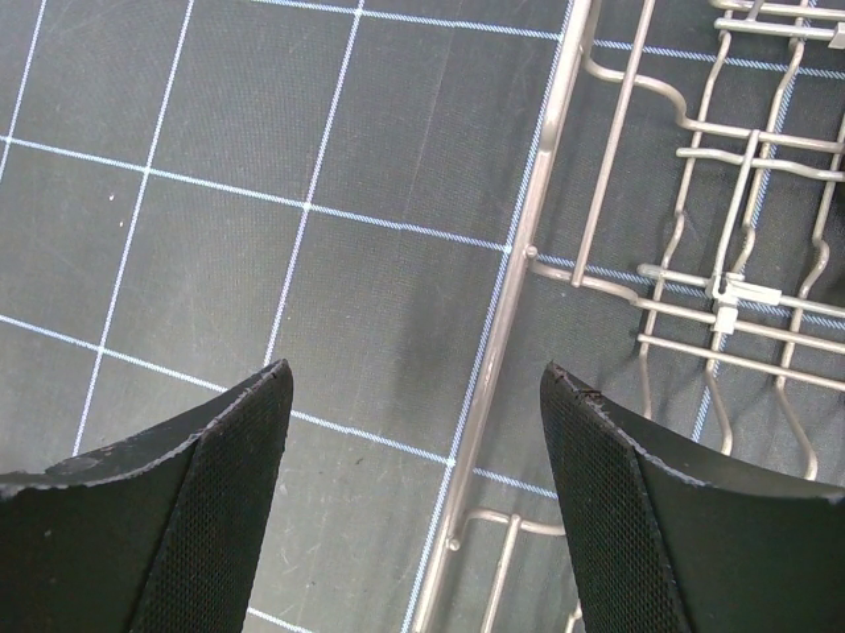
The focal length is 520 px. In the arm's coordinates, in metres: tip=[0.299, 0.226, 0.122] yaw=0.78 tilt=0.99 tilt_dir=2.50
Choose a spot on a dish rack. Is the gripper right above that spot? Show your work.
Dish rack: pixel (802, 25)
Spot straight below the gripper: (468, 373)
Error right in the image ≈ 0.148 m
Error up in the image ≈ 0.151 m
Image right, in the arm's axes = (cos(yaw), sin(yaw)) = (cos(0.78), sin(0.78)) = (0.711, 0.703)
Image up, in the arm's axes = (-sin(yaw), cos(yaw)) = (-0.703, 0.711)
Move = error right × image right + error up × image up = 0.148 × (0.711, 0.703) + 0.151 × (-0.703, 0.711) = (-0.001, 0.211) m
Goal = tip + move = (0.299, 0.226) + (-0.001, 0.211) = (0.298, 0.437) m
Distance to move = √((-0.001)² + 0.211²) = 0.211 m
Lined up (within 0.02 m)? 0.211 ≥ 0.02, so no
